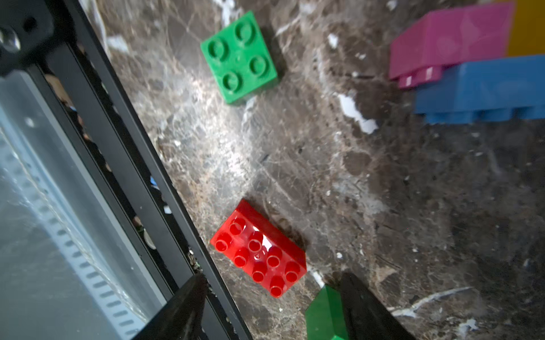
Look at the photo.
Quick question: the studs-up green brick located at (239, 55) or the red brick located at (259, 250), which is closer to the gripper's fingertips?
the red brick
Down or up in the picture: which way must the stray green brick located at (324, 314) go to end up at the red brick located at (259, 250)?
up
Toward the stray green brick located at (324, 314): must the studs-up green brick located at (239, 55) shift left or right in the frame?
right
